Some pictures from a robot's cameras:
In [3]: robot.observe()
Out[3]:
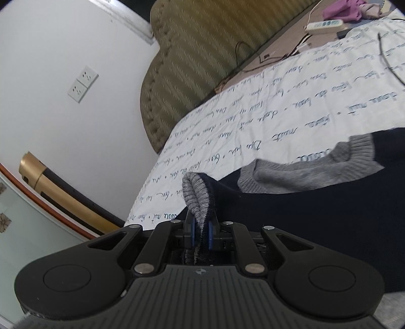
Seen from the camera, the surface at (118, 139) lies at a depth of 34 in.
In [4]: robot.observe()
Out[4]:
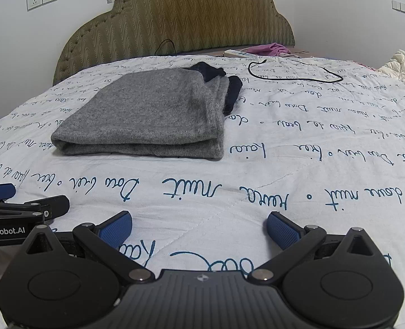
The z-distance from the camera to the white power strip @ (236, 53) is 37 in.
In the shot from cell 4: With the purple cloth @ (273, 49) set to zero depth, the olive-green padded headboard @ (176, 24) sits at 5 in.
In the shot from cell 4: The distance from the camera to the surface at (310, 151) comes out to 8 in.
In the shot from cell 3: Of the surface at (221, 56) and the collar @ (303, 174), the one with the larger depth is the surface at (221, 56).
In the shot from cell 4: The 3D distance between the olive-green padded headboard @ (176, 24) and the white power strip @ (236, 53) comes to 18 in.
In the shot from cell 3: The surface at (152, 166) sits 38 in from the camera.
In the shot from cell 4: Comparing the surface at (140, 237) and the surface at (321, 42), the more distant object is the surface at (321, 42).
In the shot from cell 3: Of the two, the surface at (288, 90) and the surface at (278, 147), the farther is the surface at (288, 90).
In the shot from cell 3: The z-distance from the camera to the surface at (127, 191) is 39 in.
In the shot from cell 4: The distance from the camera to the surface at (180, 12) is 40 in.
